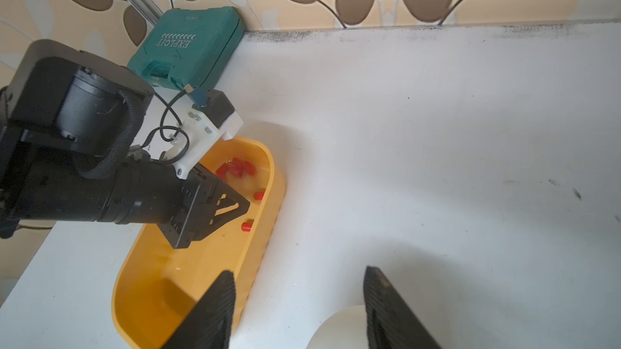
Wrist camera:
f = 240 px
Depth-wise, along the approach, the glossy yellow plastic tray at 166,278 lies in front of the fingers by 6 in.
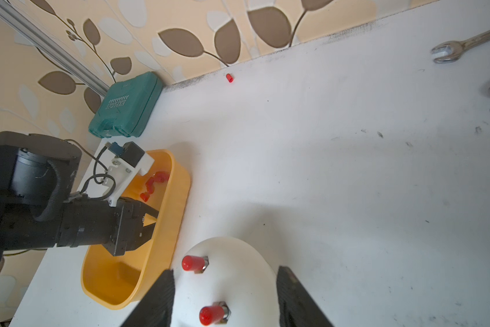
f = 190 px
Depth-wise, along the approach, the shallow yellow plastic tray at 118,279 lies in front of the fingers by 7 in.
